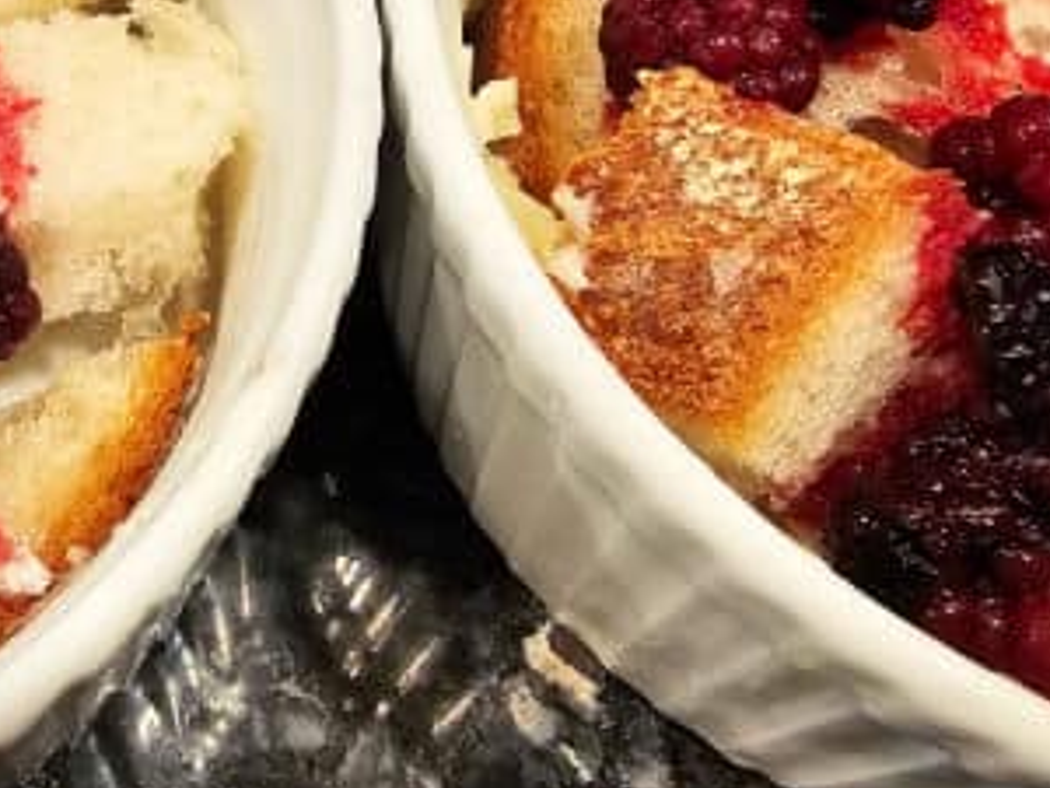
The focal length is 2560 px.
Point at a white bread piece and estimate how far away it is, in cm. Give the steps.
Pixel: (757, 274)
Opposite edges: (614, 131), (887, 401)
Apparent span = √((887 - 614)² + (401 - 131)²) = 384 px
Actual span ≈ 3.2 cm
Distance = focal length × actual span / apparent span = 2560 × 3.2 / 384 = 21.3 cm
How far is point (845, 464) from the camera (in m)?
0.216
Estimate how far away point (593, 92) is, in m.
0.235
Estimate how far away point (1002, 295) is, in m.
0.204
